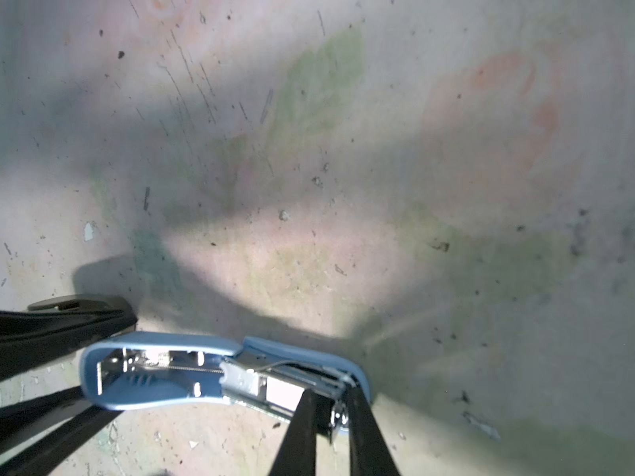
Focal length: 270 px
Looking at this photo, is pixel column 554, row 310 or the light-blue stapler near column 160, row 370 farther from where the picture was taken? Tell me briefly.
The light-blue stapler near column 160, row 370 is deeper.
what is distance of pixel column 251, row 459 to the camera
Report lengths in cm. Tell me briefly.
Around 13.2 centimetres.
Pixel column 606, row 100 — depth? Report lengths in cm. Tell me briefly.
That's 6.6 centimetres.
Find the depth of pixel column 566, row 319. Report lengths in cm. Tell me briefly.
I'd estimate 7.3 centimetres.
Find the real distance, not the image one, between pixel column 532, row 221 and the light-blue stapler near column 160, row 370. Report lengths in cm. Tell me briefly.
Around 13.7 centimetres, point to point.
Give me the range from the camera to pixel column 485, row 154. Report lengths in cm. Tell me briefly.
Close to 7.9 centimetres.
